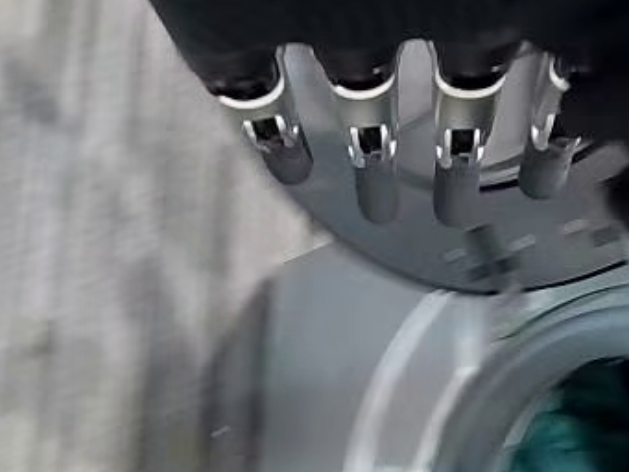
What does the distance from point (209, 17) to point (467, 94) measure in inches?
2.39

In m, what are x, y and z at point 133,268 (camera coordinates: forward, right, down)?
(0.584, -0.167, 0.033)

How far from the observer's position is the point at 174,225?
615 millimetres

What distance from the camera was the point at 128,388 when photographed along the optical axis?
555 millimetres

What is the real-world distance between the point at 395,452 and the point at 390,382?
0.05 meters

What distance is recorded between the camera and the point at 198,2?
89 millimetres

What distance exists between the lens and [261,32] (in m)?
0.09

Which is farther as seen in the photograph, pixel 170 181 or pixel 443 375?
pixel 170 181

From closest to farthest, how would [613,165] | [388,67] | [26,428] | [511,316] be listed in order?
[388,67] < [613,165] < [511,316] < [26,428]

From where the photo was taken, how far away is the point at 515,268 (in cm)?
34.2

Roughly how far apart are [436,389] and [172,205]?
337 mm

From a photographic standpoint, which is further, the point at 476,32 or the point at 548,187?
the point at 548,187

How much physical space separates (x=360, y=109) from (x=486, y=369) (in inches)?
11.85

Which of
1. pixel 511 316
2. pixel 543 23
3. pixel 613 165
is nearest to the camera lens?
pixel 543 23

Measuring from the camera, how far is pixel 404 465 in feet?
1.36

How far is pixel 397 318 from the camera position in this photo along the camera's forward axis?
1.500ft

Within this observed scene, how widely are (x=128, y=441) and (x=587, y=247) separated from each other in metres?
0.44

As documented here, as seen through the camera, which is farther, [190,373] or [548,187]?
[190,373]

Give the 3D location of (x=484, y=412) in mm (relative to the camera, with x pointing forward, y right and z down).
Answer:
(393, 122, 127)

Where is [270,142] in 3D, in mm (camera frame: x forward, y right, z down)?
(158, -11, -23)

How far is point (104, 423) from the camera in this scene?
538 mm

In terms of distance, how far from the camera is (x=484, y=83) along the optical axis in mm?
125

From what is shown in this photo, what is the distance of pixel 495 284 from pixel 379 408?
152 mm
